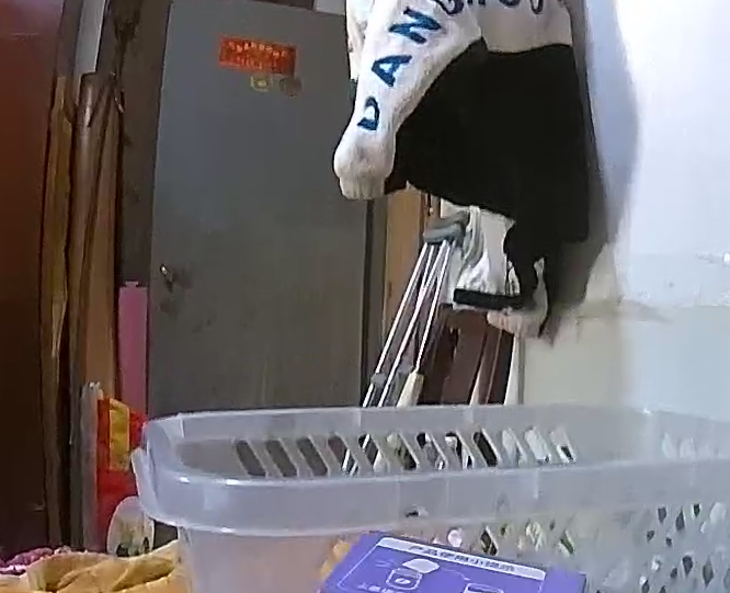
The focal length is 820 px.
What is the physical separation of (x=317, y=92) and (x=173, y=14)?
1.948ft

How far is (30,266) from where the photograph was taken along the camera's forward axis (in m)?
2.29

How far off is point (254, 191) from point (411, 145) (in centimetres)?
149.4

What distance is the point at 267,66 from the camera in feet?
9.22

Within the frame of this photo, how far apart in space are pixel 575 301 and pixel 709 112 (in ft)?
1.59

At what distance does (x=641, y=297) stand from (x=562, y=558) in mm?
1125

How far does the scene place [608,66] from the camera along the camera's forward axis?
4.724 feet

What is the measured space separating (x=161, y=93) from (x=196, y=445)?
8.316 feet

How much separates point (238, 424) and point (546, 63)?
4.211 ft

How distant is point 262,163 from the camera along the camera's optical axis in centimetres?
280.5

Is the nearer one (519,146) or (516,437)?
(516,437)

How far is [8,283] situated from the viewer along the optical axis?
227.0cm

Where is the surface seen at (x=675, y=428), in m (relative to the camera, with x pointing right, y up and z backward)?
(0.171, -0.069, -0.424)

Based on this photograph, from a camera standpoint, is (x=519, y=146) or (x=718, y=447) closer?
(x=718, y=447)

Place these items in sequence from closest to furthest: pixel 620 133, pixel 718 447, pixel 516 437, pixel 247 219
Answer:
pixel 718 447 < pixel 516 437 < pixel 620 133 < pixel 247 219

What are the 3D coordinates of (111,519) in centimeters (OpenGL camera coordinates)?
(-82.3, -68.0, -245.6)

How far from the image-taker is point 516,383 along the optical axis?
5.675 feet

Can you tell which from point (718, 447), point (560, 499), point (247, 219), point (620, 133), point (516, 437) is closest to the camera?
point (560, 499)

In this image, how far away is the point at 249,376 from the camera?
9.125 ft

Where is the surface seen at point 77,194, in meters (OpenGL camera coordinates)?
(-0.956, 0.368, -2.605)

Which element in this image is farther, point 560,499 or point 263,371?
point 263,371

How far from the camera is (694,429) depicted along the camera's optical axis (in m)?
0.41

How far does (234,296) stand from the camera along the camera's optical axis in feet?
9.11
